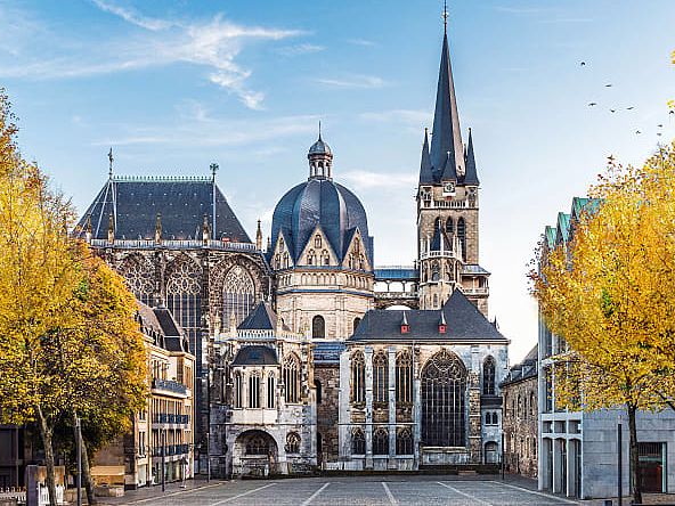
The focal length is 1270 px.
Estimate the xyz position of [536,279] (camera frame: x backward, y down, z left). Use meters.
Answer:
(-46.98, 0.99, -7.36)

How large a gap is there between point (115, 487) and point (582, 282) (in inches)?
1297

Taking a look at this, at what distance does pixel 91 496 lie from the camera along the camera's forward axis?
54.3 metres

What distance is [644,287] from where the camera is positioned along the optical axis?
3486 cm

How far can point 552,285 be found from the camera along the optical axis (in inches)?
1767

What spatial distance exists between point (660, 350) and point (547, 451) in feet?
96.7

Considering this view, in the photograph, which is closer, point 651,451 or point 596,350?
point 596,350

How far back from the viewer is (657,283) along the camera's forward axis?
34.2 m

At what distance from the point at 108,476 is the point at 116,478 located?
0.45 metres

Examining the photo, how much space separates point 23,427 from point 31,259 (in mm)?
27218

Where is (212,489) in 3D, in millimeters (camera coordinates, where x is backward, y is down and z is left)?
(-73922, 13690, 7221)

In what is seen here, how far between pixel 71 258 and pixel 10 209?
4.16 meters

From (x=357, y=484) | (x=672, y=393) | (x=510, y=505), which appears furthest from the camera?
(x=357, y=484)

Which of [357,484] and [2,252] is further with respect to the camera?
[357,484]

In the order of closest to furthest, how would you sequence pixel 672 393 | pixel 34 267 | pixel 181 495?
pixel 672 393 < pixel 34 267 < pixel 181 495

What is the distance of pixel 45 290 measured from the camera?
41.6m

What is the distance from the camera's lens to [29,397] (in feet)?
136

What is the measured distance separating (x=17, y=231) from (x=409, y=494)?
2845 cm

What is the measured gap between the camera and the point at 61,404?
46.4 metres

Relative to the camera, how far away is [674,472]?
52.8m

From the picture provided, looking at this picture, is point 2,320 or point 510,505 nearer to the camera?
point 2,320

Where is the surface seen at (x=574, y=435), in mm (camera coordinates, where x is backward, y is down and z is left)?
(-55042, 7933, -10255)

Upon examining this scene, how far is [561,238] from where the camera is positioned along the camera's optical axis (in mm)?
60192
